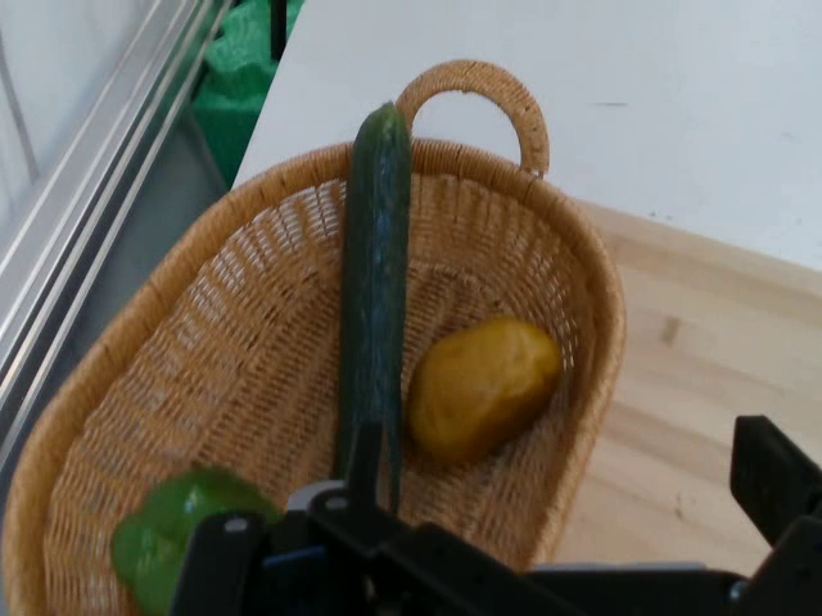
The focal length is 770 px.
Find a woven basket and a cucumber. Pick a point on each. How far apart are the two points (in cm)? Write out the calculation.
Woven basket: pixel (212, 371), depth ≈ 47.9 cm
Cucumber: pixel (378, 193), depth ≈ 44.9 cm
Difference in the image plane ≈ 14.8 cm
Depth difference = 47.9 − 44.9 = 3.0 cm
Distance = √(difference in the image plane² + depth difference²) = √(14.8² + 3.0²) = 15.1 cm
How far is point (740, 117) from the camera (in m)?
0.60
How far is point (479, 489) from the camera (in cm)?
42.6
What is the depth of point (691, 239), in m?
0.52
